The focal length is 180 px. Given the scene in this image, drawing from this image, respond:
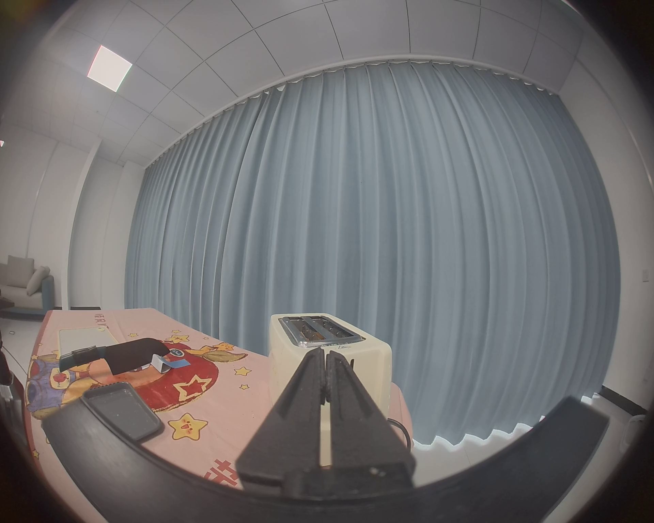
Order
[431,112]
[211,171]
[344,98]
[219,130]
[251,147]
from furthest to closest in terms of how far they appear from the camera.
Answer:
1. [219,130]
2. [211,171]
3. [251,147]
4. [344,98]
5. [431,112]

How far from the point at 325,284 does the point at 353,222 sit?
35.4cm

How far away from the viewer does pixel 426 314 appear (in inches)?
29.69

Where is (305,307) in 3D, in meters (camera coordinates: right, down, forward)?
(-0.119, 0.251, 0.923)

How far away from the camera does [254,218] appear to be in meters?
1.09

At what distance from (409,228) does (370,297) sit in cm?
39.1

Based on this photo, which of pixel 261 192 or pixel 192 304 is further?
pixel 192 304

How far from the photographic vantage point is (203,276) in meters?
1.19

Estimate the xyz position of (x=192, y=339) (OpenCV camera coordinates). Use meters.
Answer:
(-0.444, 0.258, 0.465)

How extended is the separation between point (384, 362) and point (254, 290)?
1029 mm

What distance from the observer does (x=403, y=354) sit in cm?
76.4

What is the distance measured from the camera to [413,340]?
74.5cm

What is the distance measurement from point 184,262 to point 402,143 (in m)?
1.92

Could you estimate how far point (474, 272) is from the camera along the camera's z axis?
27.54 inches

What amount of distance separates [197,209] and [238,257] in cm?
78.7

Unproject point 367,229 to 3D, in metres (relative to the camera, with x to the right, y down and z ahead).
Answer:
(0.201, -0.163, 0.890)

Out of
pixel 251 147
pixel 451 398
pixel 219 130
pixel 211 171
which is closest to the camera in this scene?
pixel 451 398

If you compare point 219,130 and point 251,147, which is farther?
point 219,130

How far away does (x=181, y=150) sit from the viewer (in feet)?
5.67

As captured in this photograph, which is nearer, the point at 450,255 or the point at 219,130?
the point at 450,255

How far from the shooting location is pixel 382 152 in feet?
2.92

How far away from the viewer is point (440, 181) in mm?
779

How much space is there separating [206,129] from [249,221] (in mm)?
1680
